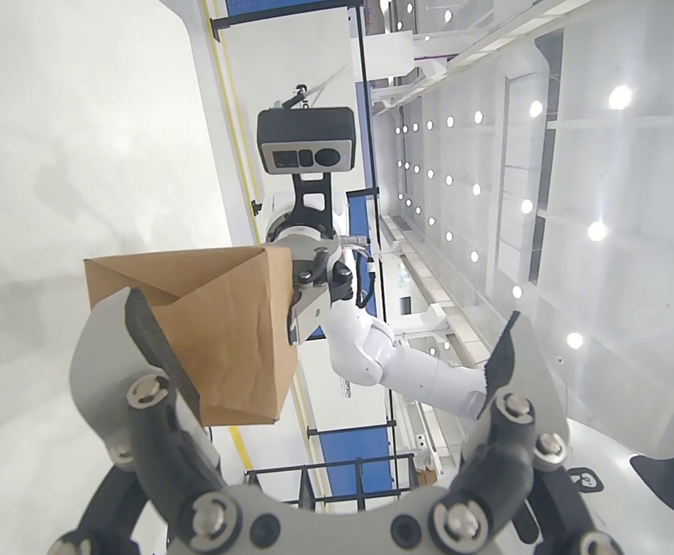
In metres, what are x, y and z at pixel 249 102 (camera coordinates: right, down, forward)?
(-0.727, -1.450, 2.788)

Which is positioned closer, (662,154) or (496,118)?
(662,154)

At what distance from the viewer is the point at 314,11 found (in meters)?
2.549

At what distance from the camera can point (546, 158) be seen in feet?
15.606

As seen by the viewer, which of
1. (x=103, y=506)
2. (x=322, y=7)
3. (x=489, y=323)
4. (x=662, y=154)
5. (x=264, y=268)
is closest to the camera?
(x=103, y=506)

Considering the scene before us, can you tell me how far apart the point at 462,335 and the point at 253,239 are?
4.736 metres

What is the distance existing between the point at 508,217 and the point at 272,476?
5.325 meters

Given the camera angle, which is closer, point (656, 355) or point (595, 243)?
point (656, 355)

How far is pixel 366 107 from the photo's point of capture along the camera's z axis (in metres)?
2.808

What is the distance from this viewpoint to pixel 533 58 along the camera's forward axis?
4673 mm

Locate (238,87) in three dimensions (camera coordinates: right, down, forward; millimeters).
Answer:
(-803, -1552, 2754)

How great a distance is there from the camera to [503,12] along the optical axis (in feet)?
15.134

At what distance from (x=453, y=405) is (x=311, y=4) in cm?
300.0

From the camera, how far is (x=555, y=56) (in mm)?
4367

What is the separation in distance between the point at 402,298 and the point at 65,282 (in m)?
6.864

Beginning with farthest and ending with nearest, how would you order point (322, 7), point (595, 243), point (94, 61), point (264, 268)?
point (595, 243)
point (322, 7)
point (94, 61)
point (264, 268)

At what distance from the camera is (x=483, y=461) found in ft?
0.213

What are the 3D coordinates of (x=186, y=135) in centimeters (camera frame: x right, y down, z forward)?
(-24.2, -22.7, 53.8)

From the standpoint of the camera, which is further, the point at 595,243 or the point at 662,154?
the point at 595,243

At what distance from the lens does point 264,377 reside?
0.149 meters

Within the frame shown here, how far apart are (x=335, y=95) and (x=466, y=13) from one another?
14.492 feet

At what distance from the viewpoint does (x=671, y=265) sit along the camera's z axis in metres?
3.225

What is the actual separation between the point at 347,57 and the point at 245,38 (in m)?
0.812
